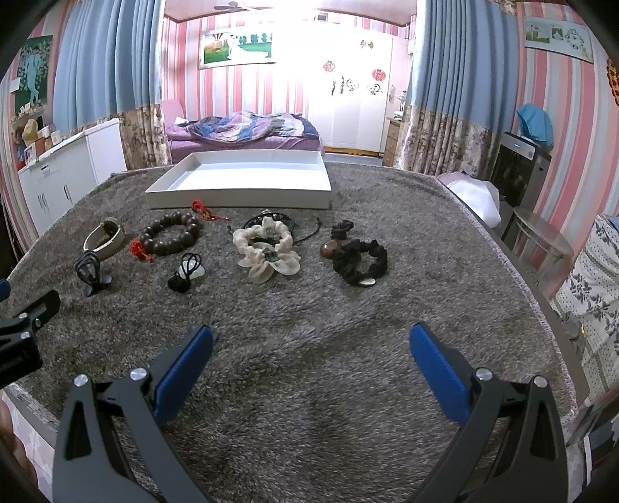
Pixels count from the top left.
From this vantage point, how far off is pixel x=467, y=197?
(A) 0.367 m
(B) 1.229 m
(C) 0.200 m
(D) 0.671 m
B
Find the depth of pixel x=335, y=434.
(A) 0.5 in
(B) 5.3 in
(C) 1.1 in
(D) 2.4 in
B
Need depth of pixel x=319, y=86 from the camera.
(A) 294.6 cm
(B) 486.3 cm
A
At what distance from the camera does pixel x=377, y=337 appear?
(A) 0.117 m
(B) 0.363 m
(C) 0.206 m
C
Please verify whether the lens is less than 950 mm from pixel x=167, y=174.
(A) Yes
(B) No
A
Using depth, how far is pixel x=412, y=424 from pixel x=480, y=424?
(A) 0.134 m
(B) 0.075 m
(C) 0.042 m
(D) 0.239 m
A
